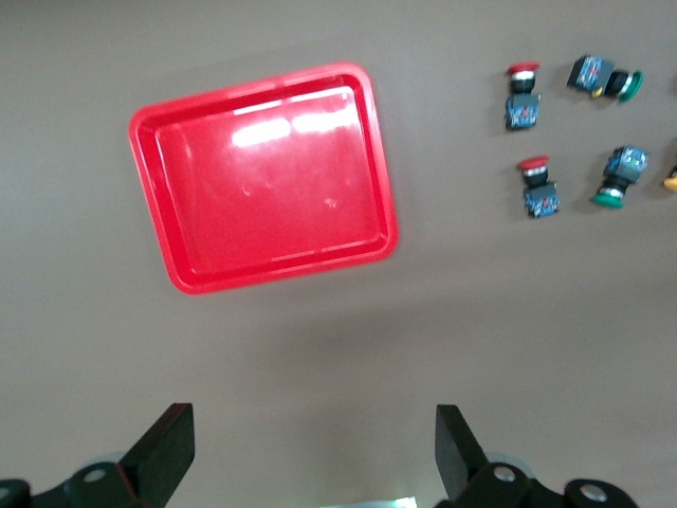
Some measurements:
Edge to edge, the red tray @ (264, 174) spans 330 mm.
The distance from the camera to the red tray @ (264, 174) is 578 mm.
